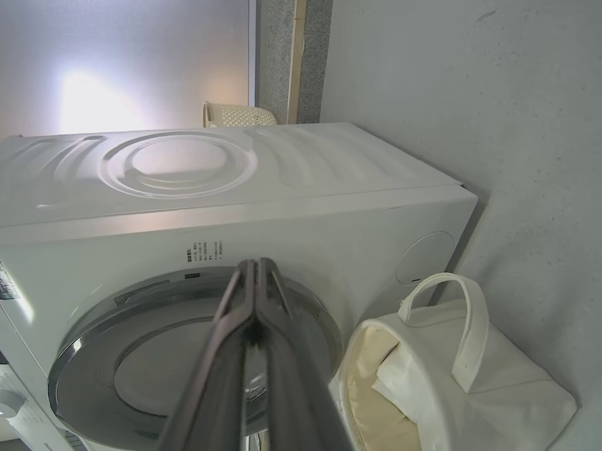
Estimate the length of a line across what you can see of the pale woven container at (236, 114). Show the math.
Real size ~ 24.4 cm
Endpoints: (203, 114), (272, 114)
Size in pixels = 272 - 203 = 69 px
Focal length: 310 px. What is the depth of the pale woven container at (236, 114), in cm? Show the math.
Distance from the camera = focal length * real size / size in pixels = 310 * 24.4 / 69 = 109.6 cm
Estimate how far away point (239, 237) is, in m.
0.426
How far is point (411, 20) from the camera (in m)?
0.643
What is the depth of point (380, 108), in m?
0.768
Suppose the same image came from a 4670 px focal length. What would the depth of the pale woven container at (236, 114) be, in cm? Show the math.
Distance from the camera = focal length * real size / size in pixels = 4670 * 24.4 / 69 = 1651.4 cm
